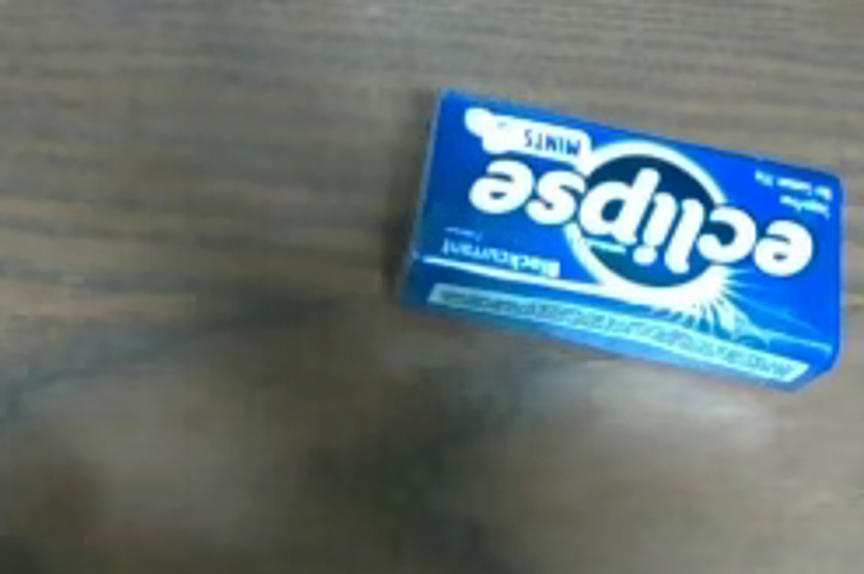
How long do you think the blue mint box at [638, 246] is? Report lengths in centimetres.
about 7.5 centimetres
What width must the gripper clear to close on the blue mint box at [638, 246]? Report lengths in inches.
about 1.5 inches
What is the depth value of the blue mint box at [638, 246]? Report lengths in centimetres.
about 19.8 centimetres
